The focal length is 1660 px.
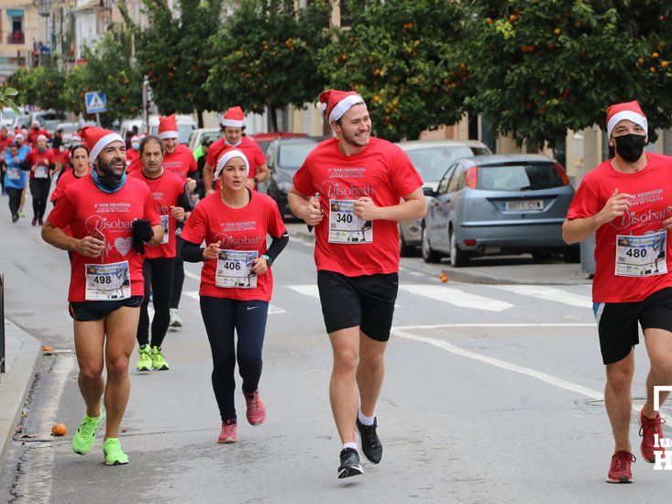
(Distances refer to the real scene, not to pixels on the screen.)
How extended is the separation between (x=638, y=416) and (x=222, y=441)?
7.75 feet

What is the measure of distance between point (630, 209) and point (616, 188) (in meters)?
0.12

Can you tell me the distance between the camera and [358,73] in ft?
105

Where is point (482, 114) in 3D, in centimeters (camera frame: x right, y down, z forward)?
(200, -189, 2261)

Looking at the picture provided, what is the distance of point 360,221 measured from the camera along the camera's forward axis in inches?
315

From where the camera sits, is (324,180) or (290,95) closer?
(324,180)

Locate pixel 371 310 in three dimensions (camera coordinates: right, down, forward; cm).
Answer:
(18, 29, 812)

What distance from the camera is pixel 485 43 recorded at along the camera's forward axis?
68.6 feet

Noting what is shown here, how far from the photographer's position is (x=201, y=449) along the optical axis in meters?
9.07

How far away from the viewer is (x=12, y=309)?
18418 millimetres

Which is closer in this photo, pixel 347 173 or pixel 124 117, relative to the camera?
pixel 347 173

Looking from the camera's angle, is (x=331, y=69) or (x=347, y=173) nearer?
(x=347, y=173)

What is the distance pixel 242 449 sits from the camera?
9.00 m

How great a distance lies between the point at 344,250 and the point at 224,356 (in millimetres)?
1433

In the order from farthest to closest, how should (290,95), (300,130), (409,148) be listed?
(300,130) → (290,95) → (409,148)

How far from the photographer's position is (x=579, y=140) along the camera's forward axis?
32.0 m

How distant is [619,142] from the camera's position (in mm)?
7487

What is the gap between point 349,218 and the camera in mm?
8015

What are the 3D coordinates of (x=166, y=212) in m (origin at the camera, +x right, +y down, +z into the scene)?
(-1.24, -0.29, 12.16)

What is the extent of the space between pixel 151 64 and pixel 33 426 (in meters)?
41.3

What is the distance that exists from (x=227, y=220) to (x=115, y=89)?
58200mm

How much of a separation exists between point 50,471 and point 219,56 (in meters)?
37.3

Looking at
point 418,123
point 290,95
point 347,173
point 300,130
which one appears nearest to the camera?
point 347,173
